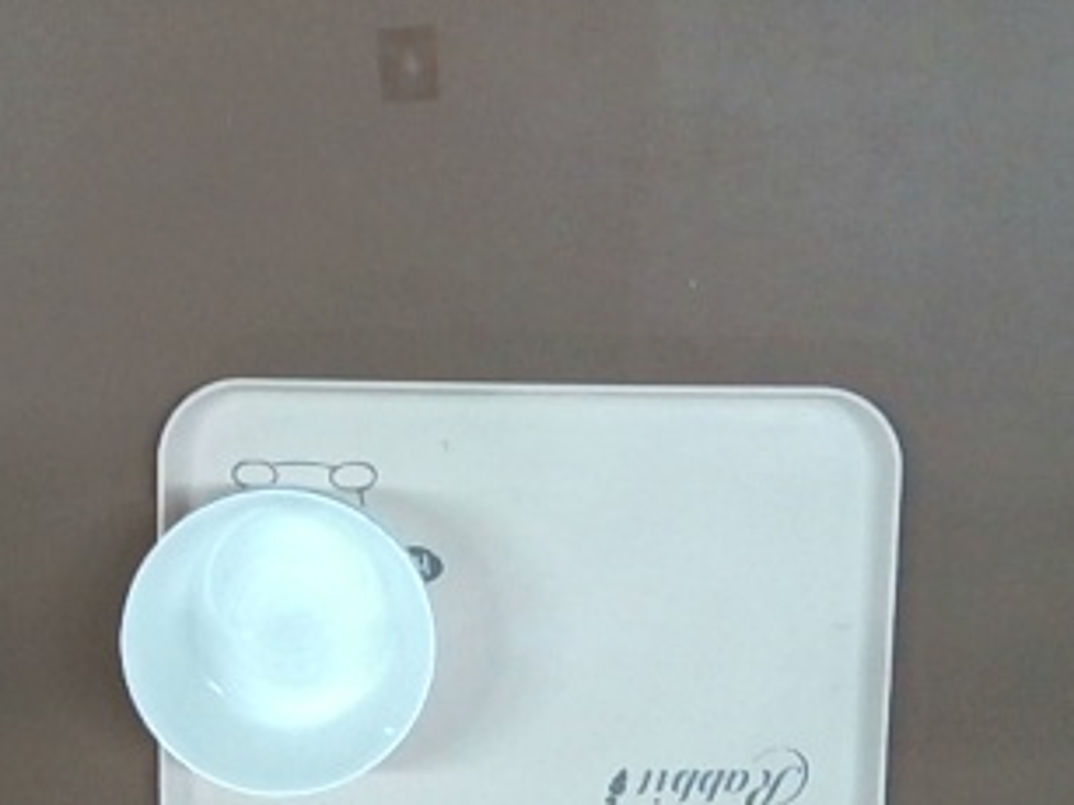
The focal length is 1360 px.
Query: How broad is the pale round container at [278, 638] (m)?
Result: 0.119 m.
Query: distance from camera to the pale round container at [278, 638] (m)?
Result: 0.553 m.
